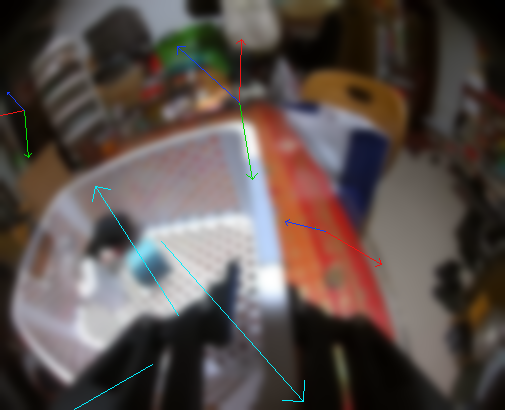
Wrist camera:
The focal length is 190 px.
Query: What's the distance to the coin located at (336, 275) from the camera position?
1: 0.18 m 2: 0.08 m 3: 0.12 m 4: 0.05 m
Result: 1
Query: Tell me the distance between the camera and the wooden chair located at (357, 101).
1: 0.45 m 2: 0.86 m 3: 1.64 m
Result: 1
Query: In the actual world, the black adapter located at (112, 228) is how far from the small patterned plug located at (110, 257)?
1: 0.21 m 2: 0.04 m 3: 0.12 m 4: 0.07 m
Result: 2
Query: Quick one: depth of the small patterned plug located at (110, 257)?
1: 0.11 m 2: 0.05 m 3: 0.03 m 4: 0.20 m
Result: 4
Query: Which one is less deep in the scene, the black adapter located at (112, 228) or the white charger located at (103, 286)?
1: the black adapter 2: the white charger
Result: 2
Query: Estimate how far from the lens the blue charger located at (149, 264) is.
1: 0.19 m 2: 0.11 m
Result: 1
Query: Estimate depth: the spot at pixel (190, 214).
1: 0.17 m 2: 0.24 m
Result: 2
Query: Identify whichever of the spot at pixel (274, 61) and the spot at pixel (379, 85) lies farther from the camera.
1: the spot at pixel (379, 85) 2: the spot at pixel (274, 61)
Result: 2
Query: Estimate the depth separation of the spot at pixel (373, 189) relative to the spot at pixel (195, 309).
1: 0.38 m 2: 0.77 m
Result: 1
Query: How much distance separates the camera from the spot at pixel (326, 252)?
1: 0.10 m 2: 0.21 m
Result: 2
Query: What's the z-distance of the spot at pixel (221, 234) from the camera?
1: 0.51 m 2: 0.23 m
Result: 2
